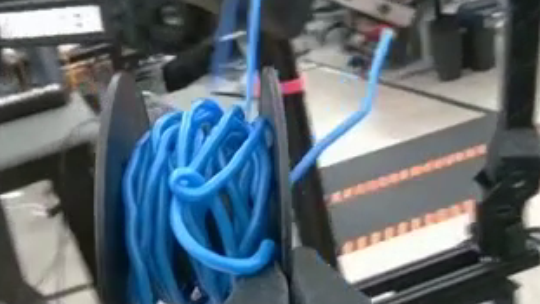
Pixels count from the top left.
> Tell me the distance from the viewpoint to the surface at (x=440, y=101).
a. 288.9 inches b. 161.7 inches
b
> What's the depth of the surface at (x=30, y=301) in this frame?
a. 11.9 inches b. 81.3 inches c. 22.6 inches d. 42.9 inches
c
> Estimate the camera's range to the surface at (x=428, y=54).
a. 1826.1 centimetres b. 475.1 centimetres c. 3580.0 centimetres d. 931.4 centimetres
b
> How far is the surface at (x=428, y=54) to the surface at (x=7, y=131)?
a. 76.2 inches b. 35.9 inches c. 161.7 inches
c
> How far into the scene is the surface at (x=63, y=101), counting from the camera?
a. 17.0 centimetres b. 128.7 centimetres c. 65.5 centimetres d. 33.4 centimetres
b
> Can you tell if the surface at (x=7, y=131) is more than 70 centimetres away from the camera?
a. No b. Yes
b
